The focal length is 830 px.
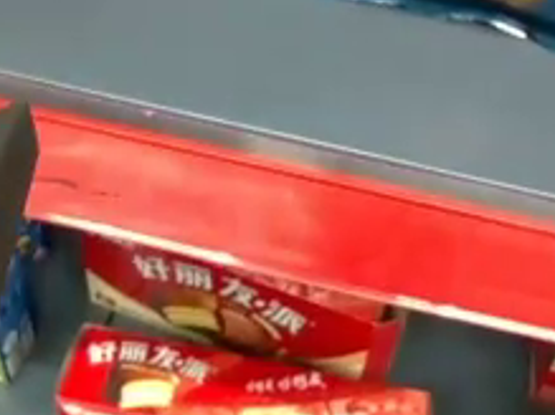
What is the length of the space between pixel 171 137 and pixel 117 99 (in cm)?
2.0

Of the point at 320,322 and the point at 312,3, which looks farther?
the point at 320,322

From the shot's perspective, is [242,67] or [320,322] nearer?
[242,67]

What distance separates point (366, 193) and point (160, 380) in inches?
11.26

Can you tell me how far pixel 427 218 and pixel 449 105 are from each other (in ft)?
0.132

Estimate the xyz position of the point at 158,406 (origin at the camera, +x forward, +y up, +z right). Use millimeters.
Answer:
(492, -115, -68)

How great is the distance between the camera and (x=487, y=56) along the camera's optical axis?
0.930ft

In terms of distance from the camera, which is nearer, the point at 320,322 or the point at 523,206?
the point at 523,206

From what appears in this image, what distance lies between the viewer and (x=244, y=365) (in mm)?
507

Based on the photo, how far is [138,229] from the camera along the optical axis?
0.918ft

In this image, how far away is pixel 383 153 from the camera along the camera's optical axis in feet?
0.822

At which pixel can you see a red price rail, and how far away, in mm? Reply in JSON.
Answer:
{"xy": [330, 185], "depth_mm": 252}

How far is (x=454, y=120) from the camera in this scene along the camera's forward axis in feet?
0.860

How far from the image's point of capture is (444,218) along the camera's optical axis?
0.252m

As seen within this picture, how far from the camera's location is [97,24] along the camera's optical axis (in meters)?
0.279

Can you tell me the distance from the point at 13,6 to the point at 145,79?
0.195ft

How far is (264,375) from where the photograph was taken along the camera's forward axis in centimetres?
50.5

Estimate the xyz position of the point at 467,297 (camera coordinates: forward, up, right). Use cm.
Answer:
(26.9, -2.9, 6.1)
